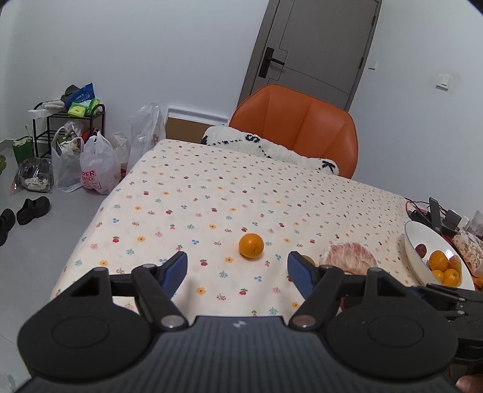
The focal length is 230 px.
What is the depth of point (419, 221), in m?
0.449
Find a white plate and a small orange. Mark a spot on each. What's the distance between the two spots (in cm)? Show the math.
White plate: pixel (416, 234), depth ≈ 33.6 cm
Small orange: pixel (250, 246), depth ≈ 22.0 cm
Gap in the image plane ≈ 33.7 cm
Depth gap = 33.6 − 22.0 = 11.6 cm
Distance = √(gap in the image plane² + depth gap²) = √(33.7² + 11.6²) = 35.6 cm
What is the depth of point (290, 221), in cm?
30.5
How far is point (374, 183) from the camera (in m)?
1.299
